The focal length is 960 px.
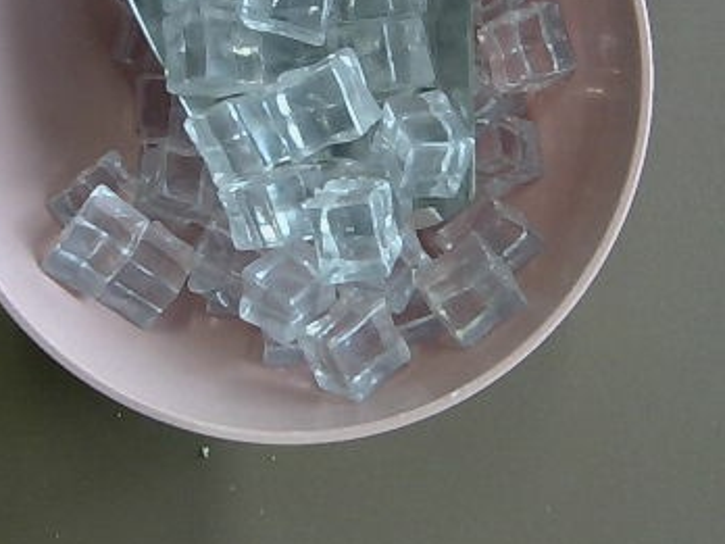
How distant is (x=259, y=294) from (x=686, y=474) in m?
0.187

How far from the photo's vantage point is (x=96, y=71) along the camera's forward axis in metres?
0.327

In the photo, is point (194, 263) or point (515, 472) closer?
point (194, 263)

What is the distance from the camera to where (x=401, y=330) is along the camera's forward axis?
0.292m

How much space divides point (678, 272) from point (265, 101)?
182 mm

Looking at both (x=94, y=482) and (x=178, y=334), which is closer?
(x=178, y=334)

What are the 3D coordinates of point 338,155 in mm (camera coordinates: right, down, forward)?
(-7, -33, 274)

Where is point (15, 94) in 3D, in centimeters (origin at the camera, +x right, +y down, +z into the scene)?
(-10.8, -5.5, 29.2)

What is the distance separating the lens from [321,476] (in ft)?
1.213

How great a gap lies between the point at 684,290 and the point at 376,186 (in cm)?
15.3

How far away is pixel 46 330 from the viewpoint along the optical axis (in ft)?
0.879

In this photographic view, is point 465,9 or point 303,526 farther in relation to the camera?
point 303,526

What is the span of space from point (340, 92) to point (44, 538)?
0.217m

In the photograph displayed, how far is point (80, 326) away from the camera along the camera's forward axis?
282 mm

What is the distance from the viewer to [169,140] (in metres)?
0.301

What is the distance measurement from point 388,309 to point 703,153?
151 millimetres

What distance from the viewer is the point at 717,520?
1.226ft

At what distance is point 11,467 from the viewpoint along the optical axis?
0.368 metres

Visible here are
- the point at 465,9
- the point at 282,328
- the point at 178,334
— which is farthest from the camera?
the point at 178,334

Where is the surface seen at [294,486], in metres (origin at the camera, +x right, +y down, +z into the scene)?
(-0.026, 0.080, 0.370)

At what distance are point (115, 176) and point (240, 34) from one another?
2.93 inches

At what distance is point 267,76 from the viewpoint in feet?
0.884

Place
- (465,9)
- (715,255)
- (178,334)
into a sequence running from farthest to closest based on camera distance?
(715,255)
(178,334)
(465,9)
